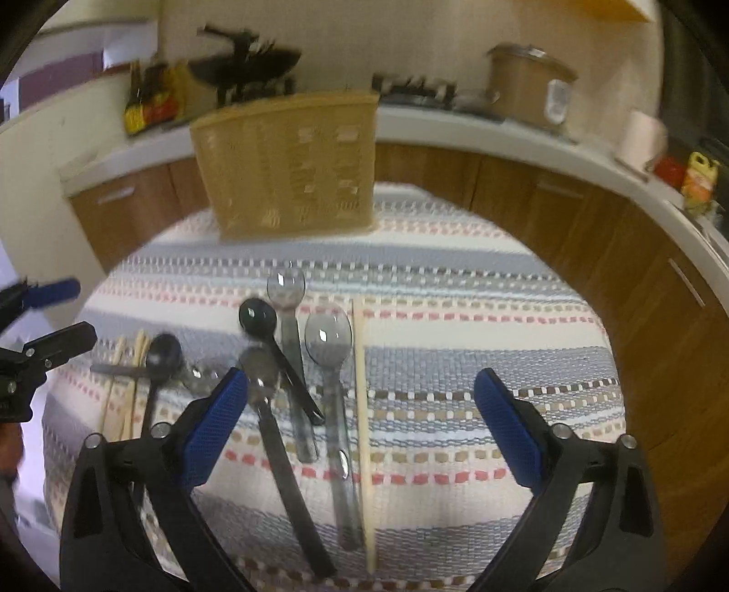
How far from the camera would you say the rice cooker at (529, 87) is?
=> 48.6 centimetres
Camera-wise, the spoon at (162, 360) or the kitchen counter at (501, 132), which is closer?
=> The spoon
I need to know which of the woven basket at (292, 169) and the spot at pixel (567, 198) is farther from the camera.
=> The spot at pixel (567, 198)
